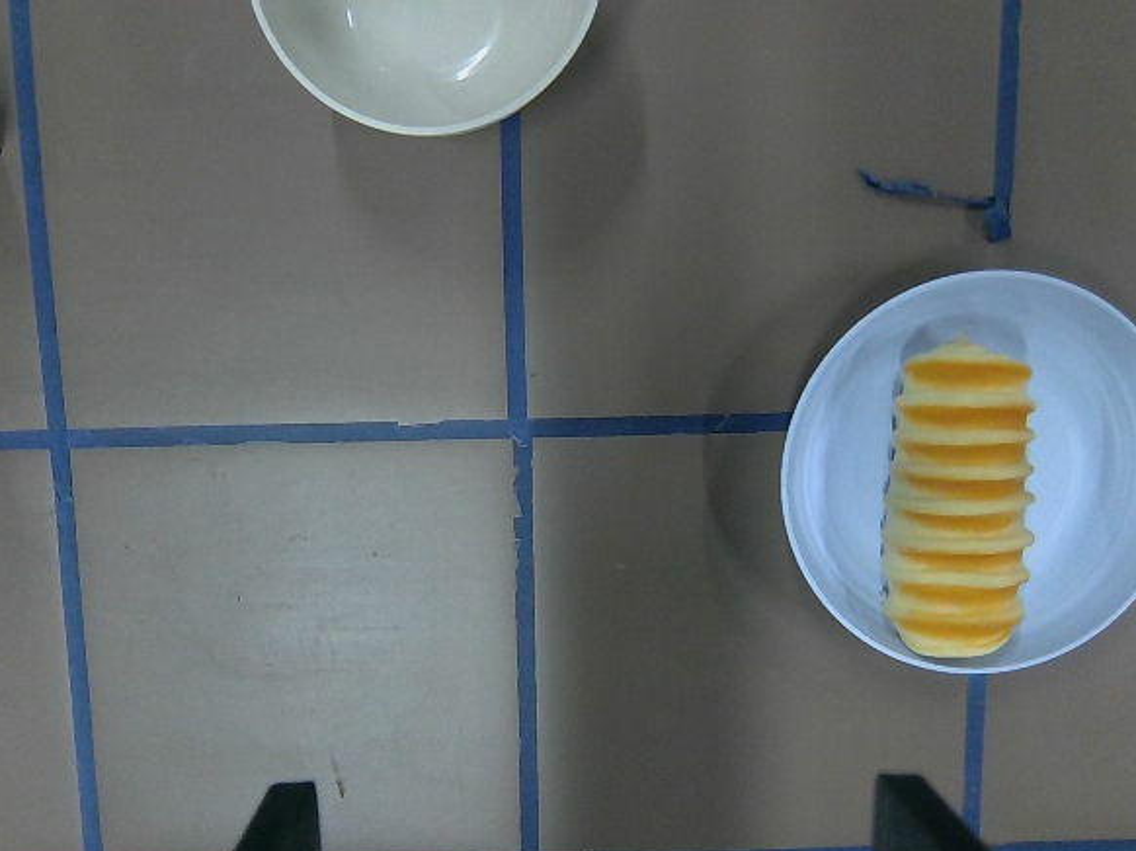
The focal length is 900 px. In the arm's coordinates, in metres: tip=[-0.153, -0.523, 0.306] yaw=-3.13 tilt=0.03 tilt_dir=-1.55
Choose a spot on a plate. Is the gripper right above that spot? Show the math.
Plate: at (1043, 321)
Spot straight below the gripper: (549, 529)
Gap right in the image ≈ 0.246 m
Gap up in the image ≈ 0.101 m
Image right, in the arm's axes = (cos(yaw), sin(yaw)) = (cos(-3.13), sin(-3.13)) = (-1.000, -0.012)
Image up, in the arm's axes = (-sin(yaw), cos(yaw)) = (0.012, -1.000)
Move = gap right * image right + gap up * image up = 0.246 * (-1.000, -0.012) + 0.101 * (0.012, -1.000) = (-0.245, -0.104) m
Target = tip + move = (-0.153, -0.523) + (-0.245, -0.104) = (-0.398, -0.627) m
Length of the move = sqrt((-0.245)^2 + (-0.104)^2) = 0.266 m
Lined up (within 0.02 m)? 0.266 >= 0.02, so no
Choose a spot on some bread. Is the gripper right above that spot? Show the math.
Bread: at (955, 502)
Spot straight below the gripper: (549, 529)
Gap right in the image ≈ 0.189 m
Gap up in the image ≈ 0.016 m
Image right, in the arm's axes = (cos(yaw), sin(yaw)) = (cos(-3.13), sin(-3.13)) = (-1.000, -0.012)
Image up, in the arm's axes = (-sin(yaw), cos(yaw)) = (0.012, -1.000)
Move = gap right * image right + gap up * image up = 0.189 * (-1.000, -0.012) + 0.016 * (0.012, -1.000) = (-0.189, -0.018) m
Target = tip + move = (-0.153, -0.523) + (-0.189, -0.018) = (-0.342, -0.541) m
Length of the move = sqrt((-0.189)^2 + (-0.018)^2) = 0.190 m
Lined up (within 0.02 m)? 0.190 >= 0.02, so no
